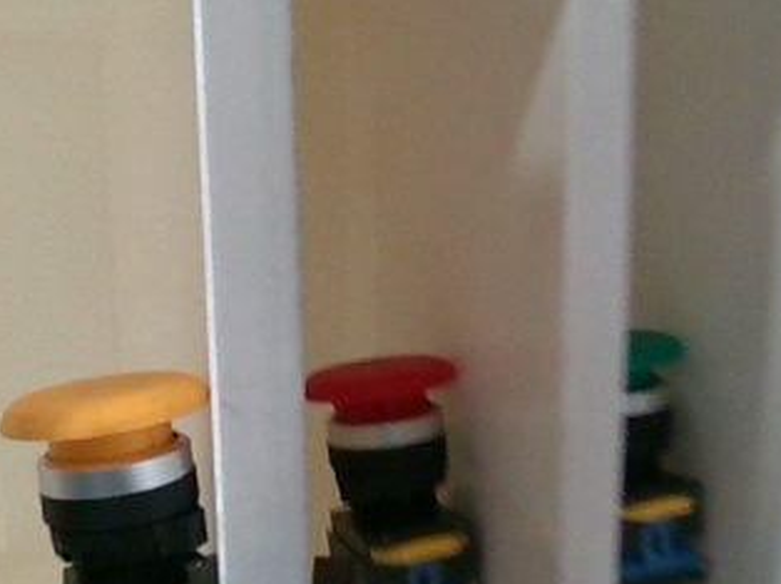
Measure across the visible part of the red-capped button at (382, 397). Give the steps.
True size ≈ 1.5 cm
Endpoints: (379, 359), (385, 421)
Apparent size = √((385 − 379)² + (421 − 359)²) = 62 px
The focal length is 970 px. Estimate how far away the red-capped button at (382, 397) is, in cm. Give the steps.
Distance from the camera = focal length × true size / apparent size = 970 × 1.5 / 62 = 23.5 cm
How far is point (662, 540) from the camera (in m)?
0.247
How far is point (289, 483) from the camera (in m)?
0.126
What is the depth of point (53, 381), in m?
0.348
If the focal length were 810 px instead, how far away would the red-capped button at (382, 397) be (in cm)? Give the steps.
Distance from the camera = focal length × true size / apparent size = 810 × 1.5 / 62 = 19.6 cm
